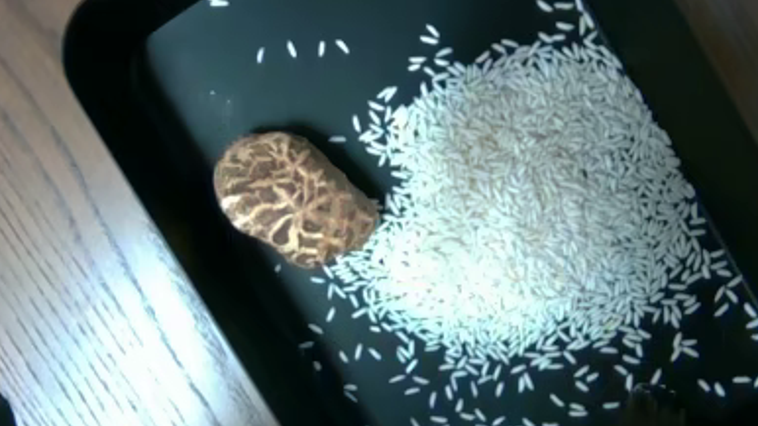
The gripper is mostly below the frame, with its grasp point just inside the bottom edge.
jaw tips to the shallow black tray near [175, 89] forward along the tool axis:
7.2 inches.
sideways offset of the shallow black tray from fingertips:
Left by 2.2 inches.
